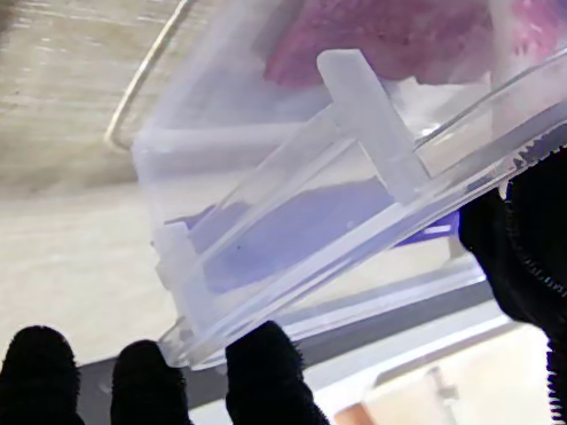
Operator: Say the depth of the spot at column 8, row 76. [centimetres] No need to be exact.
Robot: I'd say 13 cm.
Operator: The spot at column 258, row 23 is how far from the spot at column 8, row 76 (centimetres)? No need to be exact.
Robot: My estimate is 6 cm.
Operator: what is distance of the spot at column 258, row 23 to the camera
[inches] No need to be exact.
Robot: It's about 5 in away.
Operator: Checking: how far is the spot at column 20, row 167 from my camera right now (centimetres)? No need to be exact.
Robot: The camera is 17 cm from the spot at column 20, row 167.
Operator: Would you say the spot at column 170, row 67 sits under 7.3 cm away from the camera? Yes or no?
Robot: No
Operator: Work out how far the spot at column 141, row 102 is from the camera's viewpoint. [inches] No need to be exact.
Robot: 6 in.
